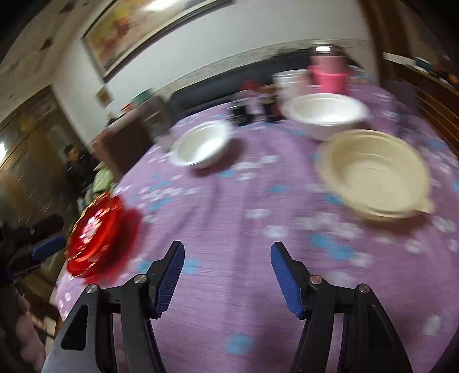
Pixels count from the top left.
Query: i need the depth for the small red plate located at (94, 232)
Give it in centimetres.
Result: 22.4 cm
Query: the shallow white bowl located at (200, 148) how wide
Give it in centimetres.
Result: 13.6 cm
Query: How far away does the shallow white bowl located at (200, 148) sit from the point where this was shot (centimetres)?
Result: 39.5 cm
